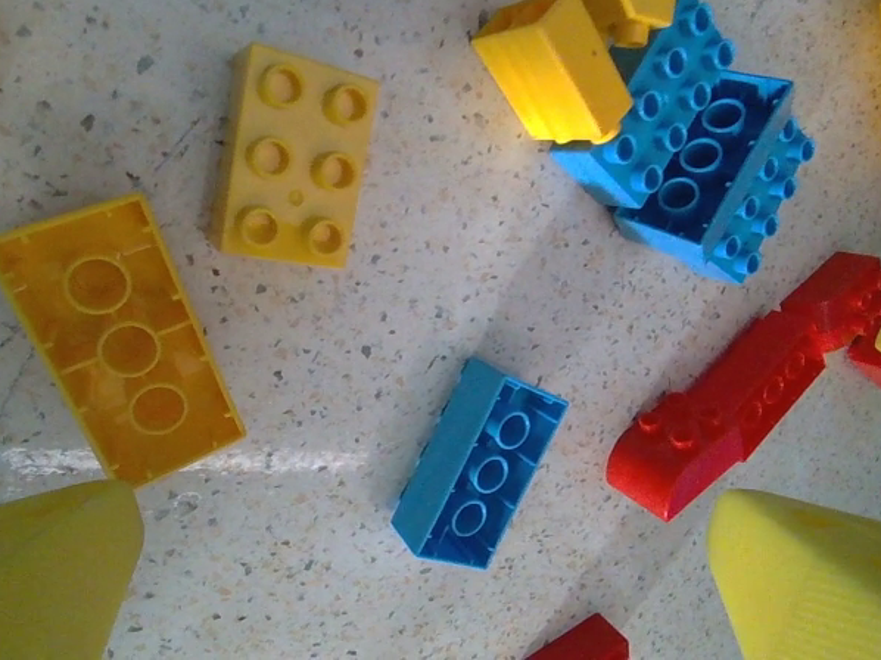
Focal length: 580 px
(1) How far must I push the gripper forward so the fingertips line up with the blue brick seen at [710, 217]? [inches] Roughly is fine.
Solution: 5 inches in the pointing direction.
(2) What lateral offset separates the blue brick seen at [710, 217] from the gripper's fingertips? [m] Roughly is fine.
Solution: From here, 0.10 metres to the right.
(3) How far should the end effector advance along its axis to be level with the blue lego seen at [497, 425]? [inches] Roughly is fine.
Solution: It's 3 inches.
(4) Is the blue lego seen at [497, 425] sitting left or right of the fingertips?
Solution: The answer is right.
